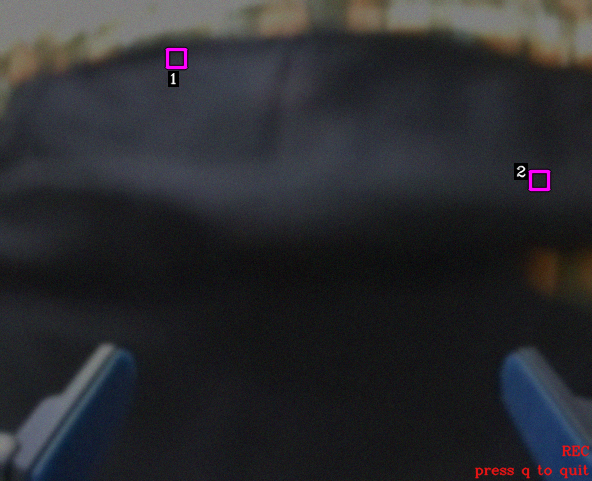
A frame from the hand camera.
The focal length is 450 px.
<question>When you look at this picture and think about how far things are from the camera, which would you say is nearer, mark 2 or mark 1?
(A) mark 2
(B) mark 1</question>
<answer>A</answer>
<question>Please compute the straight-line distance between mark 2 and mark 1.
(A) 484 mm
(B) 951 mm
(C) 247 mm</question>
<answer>C</answer>
